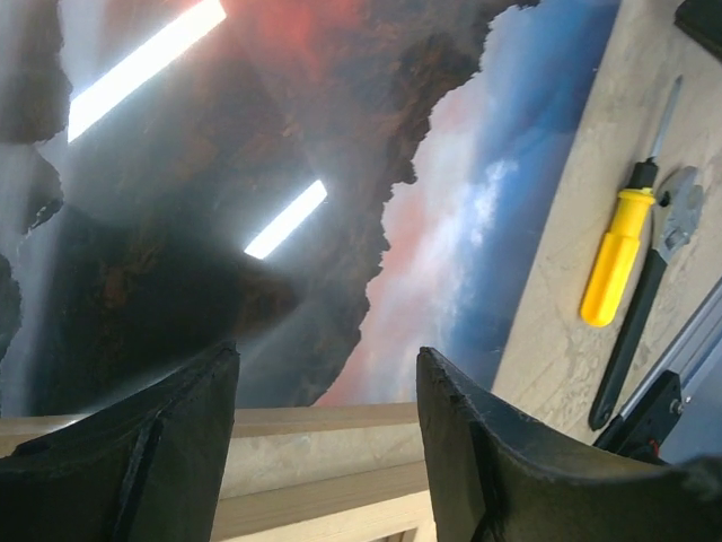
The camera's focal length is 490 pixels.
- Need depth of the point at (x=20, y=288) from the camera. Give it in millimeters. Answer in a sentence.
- The camera is separated from the point at (x=20, y=288) by 122 millimeters.
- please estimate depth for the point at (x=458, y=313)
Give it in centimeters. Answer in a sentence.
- The camera sees the point at (x=458, y=313) at a depth of 22.5 centimeters.
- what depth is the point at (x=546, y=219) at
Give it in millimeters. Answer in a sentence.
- From the viewpoint of this photo, the point at (x=546, y=219) is 244 millimeters away.
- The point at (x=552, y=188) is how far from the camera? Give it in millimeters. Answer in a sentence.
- The depth of the point at (x=552, y=188) is 238 millimeters.
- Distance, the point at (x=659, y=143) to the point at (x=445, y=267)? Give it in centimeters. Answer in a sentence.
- In the real scene, the point at (x=659, y=143) and the point at (x=445, y=267) are separated by 16.7 centimeters, point to point.
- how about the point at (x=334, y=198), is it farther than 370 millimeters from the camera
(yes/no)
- no
